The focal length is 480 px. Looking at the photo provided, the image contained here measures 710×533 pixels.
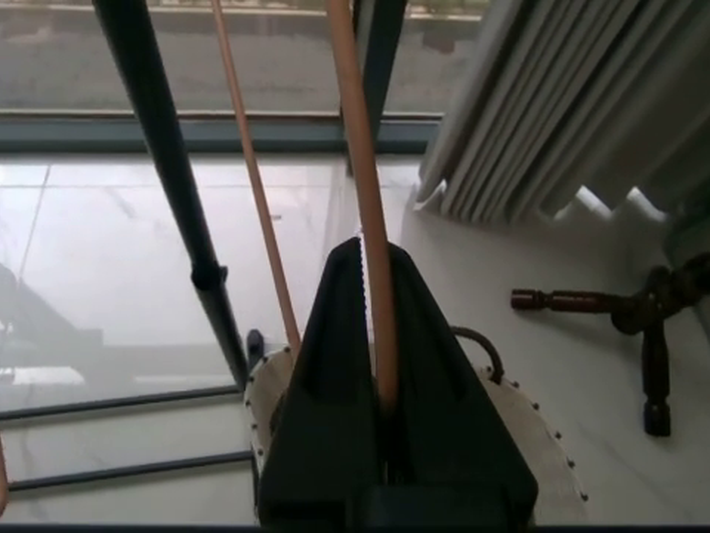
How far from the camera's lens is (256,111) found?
4.252 feet

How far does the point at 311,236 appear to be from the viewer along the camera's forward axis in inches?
48.96

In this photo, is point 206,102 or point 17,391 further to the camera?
point 206,102

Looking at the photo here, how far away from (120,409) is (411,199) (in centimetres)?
88.5

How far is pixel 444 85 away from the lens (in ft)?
4.14

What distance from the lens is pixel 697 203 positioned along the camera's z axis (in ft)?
4.35

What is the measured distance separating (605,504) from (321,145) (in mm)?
1093

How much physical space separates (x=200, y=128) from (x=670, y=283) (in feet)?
3.83

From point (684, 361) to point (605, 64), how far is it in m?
0.77

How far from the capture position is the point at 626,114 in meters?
1.02

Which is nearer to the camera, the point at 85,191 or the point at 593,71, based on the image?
the point at 593,71

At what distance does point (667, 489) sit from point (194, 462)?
1.03m

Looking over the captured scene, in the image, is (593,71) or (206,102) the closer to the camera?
(593,71)

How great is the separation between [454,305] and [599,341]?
14.68 inches

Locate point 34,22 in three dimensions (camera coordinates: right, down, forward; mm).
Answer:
(-706, -538, 1001)

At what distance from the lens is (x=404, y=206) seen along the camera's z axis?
1.31 meters

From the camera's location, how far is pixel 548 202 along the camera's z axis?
1.29 m

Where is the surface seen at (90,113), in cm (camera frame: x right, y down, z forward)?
(-70.6, -41.0, 123.0)

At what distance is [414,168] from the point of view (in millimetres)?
1368

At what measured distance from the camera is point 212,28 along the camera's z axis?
1.07 m

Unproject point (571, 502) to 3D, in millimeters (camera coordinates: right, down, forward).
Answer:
(290, 317, 654)
